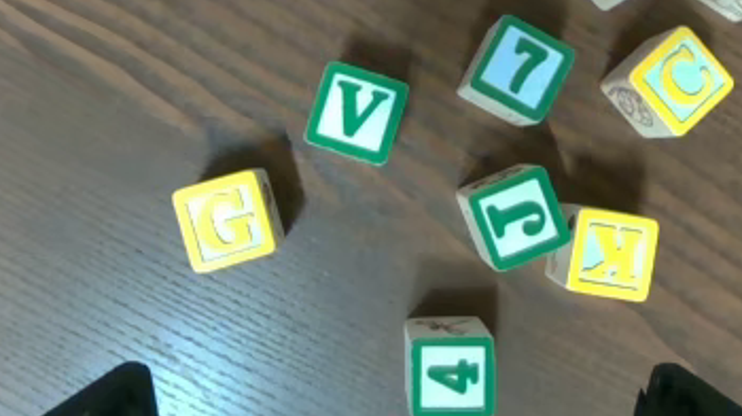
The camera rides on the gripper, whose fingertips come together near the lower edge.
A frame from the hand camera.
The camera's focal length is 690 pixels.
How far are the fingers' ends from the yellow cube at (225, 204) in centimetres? Distance is 15.7 centimetres.
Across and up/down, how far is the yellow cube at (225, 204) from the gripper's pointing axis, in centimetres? The gripper should go 5.8 centimetres left and 4.8 centimetres down.
